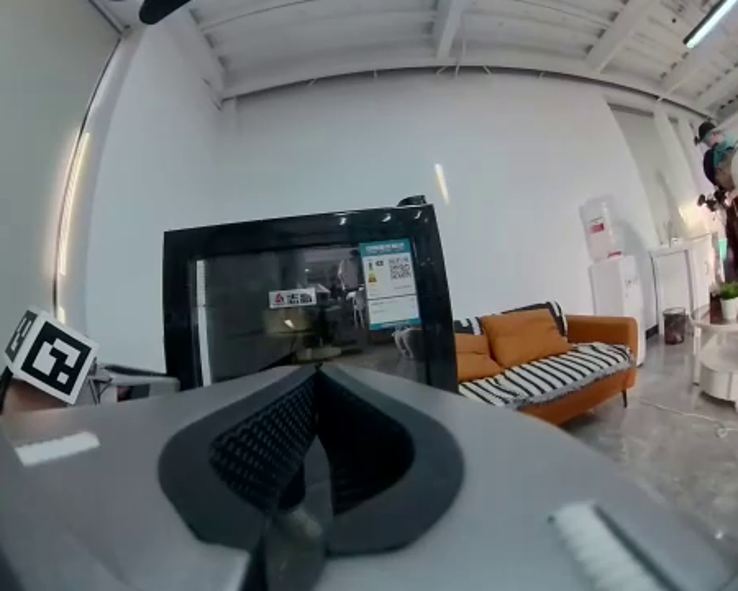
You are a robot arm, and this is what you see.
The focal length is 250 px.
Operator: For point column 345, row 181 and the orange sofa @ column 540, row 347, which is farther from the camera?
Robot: Point column 345, row 181
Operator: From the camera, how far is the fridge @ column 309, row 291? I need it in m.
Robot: Around 0.324 metres
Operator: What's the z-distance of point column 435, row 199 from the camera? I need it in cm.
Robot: Around 165.5 centimetres
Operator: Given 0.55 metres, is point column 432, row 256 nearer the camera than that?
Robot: Yes
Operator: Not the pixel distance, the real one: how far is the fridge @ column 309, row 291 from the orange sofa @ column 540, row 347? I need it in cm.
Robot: Around 157.7 centimetres
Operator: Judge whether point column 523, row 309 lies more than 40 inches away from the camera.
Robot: Yes
